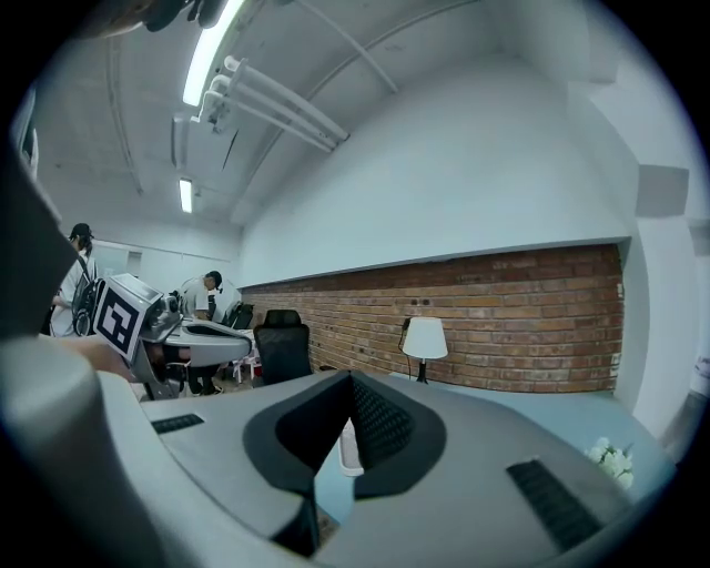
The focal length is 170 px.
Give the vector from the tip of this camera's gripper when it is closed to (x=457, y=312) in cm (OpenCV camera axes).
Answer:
(53.0, 9.6, 64.7)

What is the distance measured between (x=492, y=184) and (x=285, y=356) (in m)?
1.773

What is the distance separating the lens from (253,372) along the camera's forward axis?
1.338 m

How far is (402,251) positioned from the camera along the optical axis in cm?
85.6

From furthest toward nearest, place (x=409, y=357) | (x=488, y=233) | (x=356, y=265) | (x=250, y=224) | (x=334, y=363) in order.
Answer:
(x=250, y=224), (x=334, y=363), (x=356, y=265), (x=409, y=357), (x=488, y=233)

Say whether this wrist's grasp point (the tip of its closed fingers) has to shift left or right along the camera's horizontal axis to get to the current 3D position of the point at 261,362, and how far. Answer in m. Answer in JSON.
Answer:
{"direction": "left", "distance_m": 0.743}

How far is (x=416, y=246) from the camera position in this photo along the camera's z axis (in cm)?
80.1

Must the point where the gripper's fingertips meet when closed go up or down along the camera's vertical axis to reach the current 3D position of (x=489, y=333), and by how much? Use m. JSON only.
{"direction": "down", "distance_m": 0.185}

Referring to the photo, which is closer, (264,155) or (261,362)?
(261,362)

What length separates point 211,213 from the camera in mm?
3062

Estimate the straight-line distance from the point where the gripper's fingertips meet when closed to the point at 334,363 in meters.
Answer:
1.317

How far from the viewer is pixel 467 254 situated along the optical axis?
0.672 m

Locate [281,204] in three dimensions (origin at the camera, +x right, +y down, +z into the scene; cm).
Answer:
(-102.9, -111.1, 214.3)

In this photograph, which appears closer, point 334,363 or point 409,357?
point 409,357

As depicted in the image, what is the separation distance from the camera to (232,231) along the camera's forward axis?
366.4 centimetres

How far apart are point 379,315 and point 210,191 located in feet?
12.219

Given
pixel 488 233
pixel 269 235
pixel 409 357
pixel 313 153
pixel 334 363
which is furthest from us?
pixel 269 235

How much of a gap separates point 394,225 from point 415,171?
1.161ft

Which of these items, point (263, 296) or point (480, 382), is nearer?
point (480, 382)

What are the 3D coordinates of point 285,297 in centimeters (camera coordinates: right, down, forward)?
(-83.5, 18.8, 196.3)

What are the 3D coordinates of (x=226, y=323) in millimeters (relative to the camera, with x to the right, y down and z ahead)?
(-2379, 767, 2653)

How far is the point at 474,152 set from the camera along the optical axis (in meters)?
0.601

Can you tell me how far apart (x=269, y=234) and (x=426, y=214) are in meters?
2.270

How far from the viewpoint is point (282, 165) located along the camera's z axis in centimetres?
210.4

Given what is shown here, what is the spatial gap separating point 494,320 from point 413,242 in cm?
54.7

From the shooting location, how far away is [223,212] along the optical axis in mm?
3158

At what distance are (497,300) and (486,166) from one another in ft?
2.076
